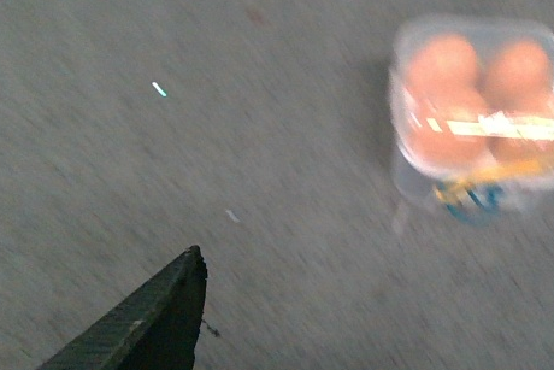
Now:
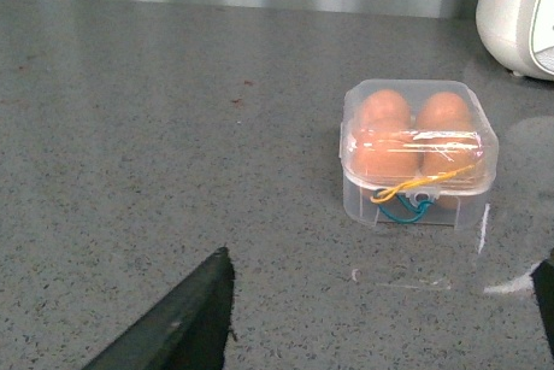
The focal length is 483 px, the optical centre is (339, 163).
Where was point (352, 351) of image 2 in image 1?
out of view
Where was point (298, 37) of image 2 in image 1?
out of view
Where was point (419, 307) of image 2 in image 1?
[485, 324]
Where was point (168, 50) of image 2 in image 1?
out of view
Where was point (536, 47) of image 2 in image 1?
out of view
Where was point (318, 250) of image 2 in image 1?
[368, 241]
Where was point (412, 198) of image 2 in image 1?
[481, 187]
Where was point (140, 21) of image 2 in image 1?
out of view
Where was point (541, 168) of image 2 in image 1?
out of view
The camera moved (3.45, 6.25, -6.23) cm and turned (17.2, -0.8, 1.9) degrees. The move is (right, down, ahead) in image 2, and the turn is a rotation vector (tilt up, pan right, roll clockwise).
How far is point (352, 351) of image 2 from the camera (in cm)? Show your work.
In image 1: out of view, so can't triangulate
Depth ≈ 23.6 cm
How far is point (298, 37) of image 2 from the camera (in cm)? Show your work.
In image 1: out of view, so can't triangulate
Depth ≈ 63.6 cm
